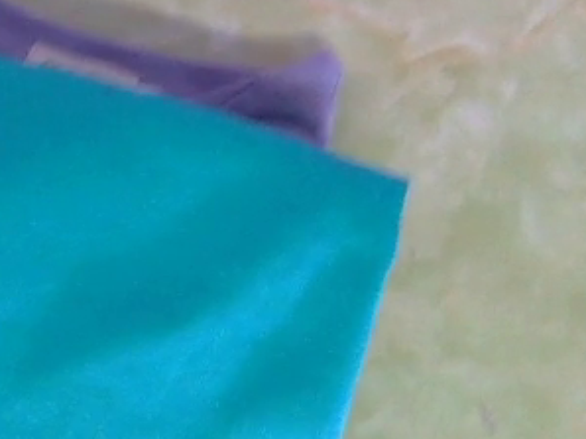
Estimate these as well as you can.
Input: Pixel (410, 351) — depth? Tell me briefly.
Output: Maybe 280 millimetres.
Input: Estimate depth: pixel (284, 302). Answer in a sentence.
Output: It's about 220 millimetres away.
Input: Which of pixel (89, 125) and pixel (465, 239) is at the greater distance from the camera? Answer in a sentence.
Output: Pixel (465, 239), it's more distant.
Input: What is the Euclidean distance between pixel (93, 6) and pixel (87, 436)? Tell me briefly.
Output: 146 millimetres
Input: depth from camera for pixel (87, 436)
Tell me briefly.
Output: 207 millimetres.
Input: how far apart pixel (89, 125) and pixel (465, 239)
Answer in a sentence.
Output: The distance is about 143 millimetres.
Input: What's the distance to pixel (518, 371) from the camera position? Answer in a sentence.
Output: It's roughly 288 millimetres from the lens.
Input: Guess how far pixel (93, 6) is from the lens. Tell me briefly.
Output: Roughly 263 millimetres from the viewpoint.
